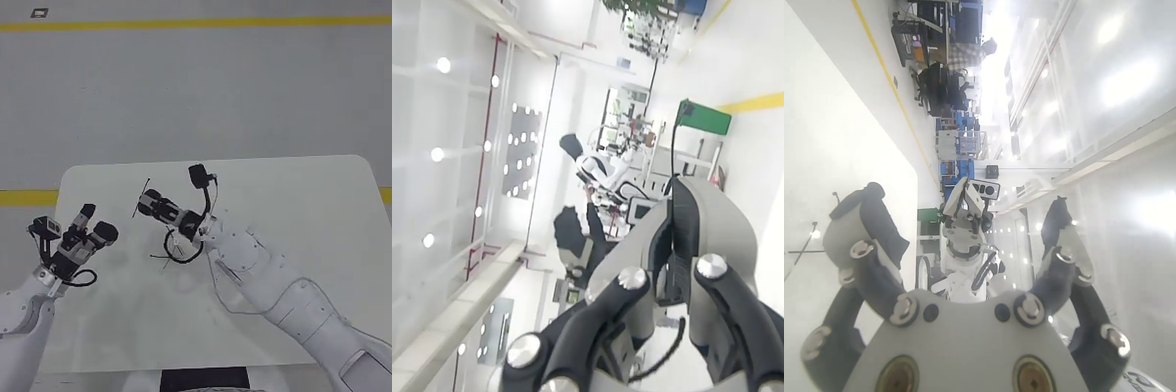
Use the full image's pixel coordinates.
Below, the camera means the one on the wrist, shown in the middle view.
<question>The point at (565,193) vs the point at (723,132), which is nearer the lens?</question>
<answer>the point at (723,132)</answer>
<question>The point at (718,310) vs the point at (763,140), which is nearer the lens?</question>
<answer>the point at (718,310)</answer>
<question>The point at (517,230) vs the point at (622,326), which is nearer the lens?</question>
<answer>the point at (622,326)</answer>
